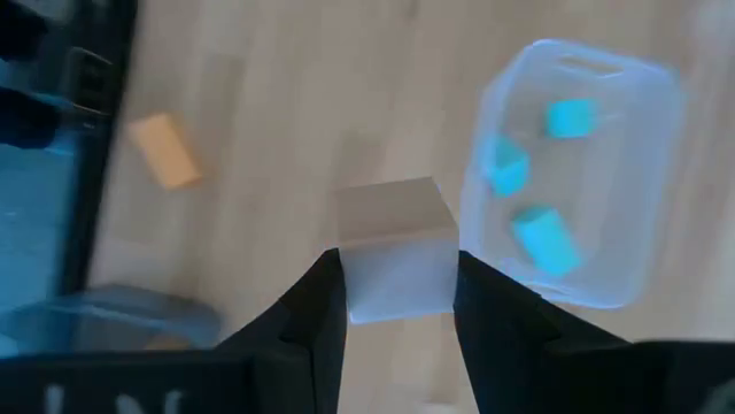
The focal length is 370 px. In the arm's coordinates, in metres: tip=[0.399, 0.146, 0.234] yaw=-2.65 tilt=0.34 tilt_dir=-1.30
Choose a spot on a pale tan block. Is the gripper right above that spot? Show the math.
Pale tan block: pixel (394, 259)
Going straight down, the gripper lands at: (403, 267)
Offset right in the picture ≈ -0.005 m
Offset up in the picture ≈ 0.005 m
Picture right, in the arm's axes = (cos(yaw), sin(yaw)) = (cos(-2.65), sin(-2.65)) = (-0.882, -0.472)
Picture up, in the arm's axes = (-sin(yaw), cos(yaw)) = (0.472, -0.882)
Move = offset right · picture right + offset up · picture up = -0.005 · (-0.882, -0.472) + 0.005 · (0.472, -0.882) = (0.007, -0.002) m
Goal = tip + move = (0.399, 0.146) + (0.007, -0.002) = (0.406, 0.144) m
Length of the move = √(0.007² + (-0.002)²) = 0.007 m
Lined up (within 0.02 m)? 0.007 < 0.02, so yes
